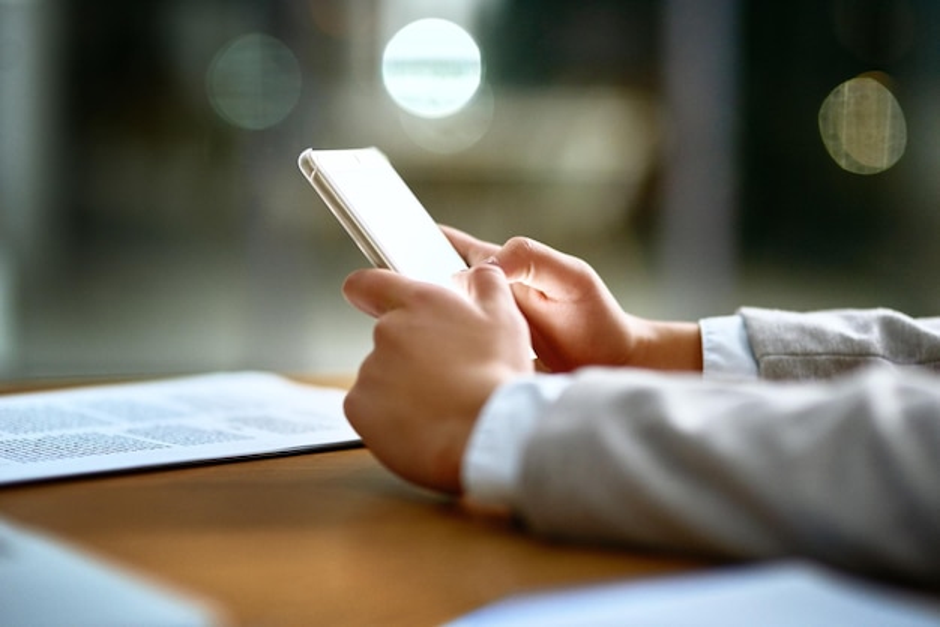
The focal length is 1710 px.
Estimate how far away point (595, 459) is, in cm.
59.2
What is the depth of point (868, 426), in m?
0.573
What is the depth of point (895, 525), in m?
0.561
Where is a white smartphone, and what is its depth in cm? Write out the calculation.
Position in the image: (382, 213)
Endpoints: (308, 149), (454, 285)
Apparent size = √((454 − 308)² + (285 − 149)²) = 200 px
True size ≈ 9.0 cm
Depth = focal length × true size / apparent size = 1710 × 9.0 / 200 = 77.0 cm
